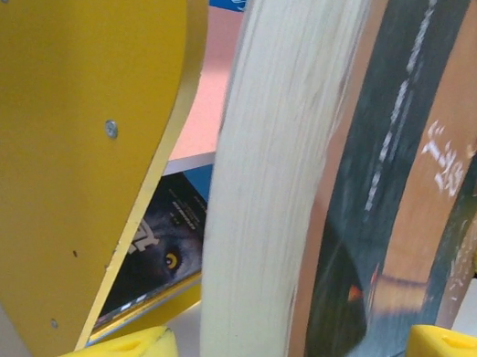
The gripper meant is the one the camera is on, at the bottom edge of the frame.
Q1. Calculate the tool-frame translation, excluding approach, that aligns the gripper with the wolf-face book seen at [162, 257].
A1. Left by 14.9 cm and down by 16.0 cm

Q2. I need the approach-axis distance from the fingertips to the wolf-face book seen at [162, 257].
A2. 28.6 cm

